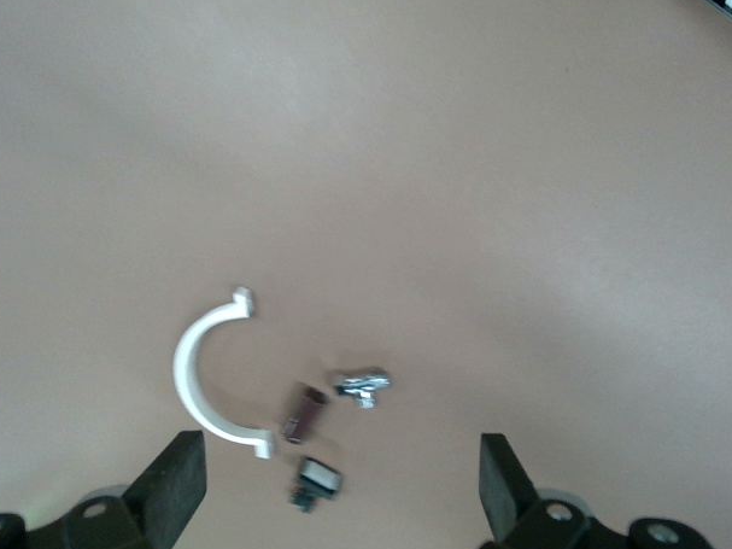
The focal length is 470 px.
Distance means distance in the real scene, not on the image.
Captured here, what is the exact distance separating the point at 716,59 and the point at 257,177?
46.9cm

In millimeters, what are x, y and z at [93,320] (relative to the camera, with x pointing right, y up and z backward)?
(-318, -54, -545)

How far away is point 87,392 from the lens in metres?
0.564

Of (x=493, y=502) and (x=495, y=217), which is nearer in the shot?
(x=493, y=502)

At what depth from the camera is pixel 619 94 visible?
459 millimetres

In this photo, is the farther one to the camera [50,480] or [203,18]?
[50,480]

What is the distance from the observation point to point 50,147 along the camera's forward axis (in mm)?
511

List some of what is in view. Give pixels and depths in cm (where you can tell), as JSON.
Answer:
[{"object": "small dark block", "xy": [302, 413], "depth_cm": 52.4}, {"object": "half-ring", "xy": [186, 372]}]

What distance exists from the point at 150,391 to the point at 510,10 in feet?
1.876

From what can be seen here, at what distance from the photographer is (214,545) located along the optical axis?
592 mm

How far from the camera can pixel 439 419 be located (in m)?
0.536

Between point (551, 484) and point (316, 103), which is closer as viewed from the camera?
point (316, 103)

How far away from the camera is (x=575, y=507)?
103 mm

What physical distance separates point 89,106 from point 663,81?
0.587m

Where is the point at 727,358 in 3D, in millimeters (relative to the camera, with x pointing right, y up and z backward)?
(394, -92, -498)

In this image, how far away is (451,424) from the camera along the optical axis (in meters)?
0.536

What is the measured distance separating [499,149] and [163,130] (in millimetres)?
353

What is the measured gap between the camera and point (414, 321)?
1.695 feet
